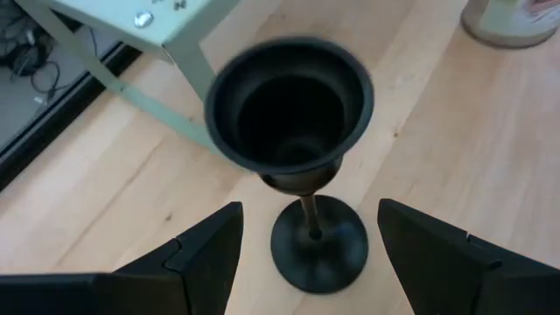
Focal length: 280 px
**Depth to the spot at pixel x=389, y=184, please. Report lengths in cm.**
21.6 cm.

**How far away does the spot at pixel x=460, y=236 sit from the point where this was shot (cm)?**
7.2 cm.

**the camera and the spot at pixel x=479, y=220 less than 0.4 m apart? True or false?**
True.

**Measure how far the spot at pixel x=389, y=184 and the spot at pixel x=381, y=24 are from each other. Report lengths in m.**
0.180 m.

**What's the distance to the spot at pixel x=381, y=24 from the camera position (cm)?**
29.4 cm.

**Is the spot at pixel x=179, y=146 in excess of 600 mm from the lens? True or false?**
False.

